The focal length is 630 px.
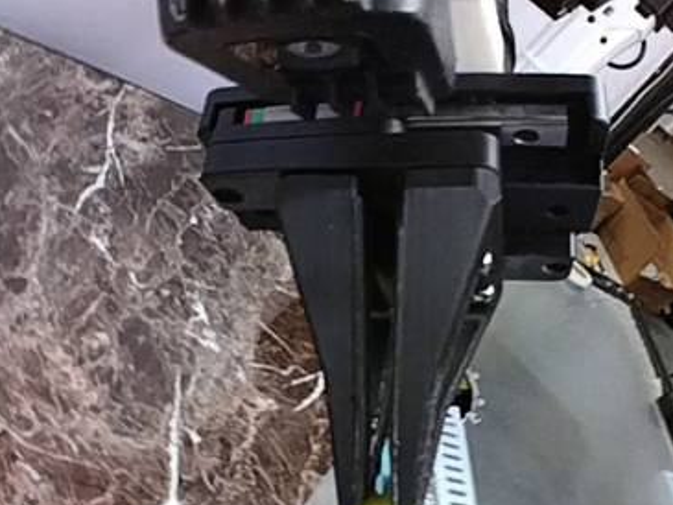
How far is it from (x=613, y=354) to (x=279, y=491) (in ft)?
1.84

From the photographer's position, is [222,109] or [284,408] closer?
[222,109]

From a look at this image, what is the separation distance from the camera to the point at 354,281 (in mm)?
137

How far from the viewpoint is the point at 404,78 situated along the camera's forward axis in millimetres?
94

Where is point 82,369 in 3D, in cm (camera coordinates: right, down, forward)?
(-15.8, 7.0, 36.7)

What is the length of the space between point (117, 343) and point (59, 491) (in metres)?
0.11

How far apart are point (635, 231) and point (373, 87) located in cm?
344.5

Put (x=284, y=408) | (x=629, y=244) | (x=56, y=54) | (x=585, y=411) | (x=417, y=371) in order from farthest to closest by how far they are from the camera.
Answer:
(x=629, y=244) → (x=585, y=411) → (x=56, y=54) → (x=284, y=408) → (x=417, y=371)

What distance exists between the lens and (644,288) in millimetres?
3091

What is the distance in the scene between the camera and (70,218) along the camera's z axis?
0.45 metres

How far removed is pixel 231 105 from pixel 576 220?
9.5 cm

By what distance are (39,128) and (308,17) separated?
49.2 centimetres

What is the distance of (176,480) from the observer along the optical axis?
0.35 metres

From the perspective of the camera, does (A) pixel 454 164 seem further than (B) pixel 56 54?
No

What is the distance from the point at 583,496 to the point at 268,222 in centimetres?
50.0

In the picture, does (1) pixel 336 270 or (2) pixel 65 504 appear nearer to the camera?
(1) pixel 336 270

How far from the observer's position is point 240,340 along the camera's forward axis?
45.6cm

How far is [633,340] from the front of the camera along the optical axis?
0.84 meters

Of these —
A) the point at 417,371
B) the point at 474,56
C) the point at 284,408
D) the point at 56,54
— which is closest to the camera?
the point at 417,371

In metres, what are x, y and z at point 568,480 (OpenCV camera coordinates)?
(0.218, 0.213, 0.542)

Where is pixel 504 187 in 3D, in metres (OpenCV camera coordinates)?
(0.041, -0.016, 0.151)

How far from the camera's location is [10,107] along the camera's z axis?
0.48m

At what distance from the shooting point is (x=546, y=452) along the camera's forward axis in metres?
0.55
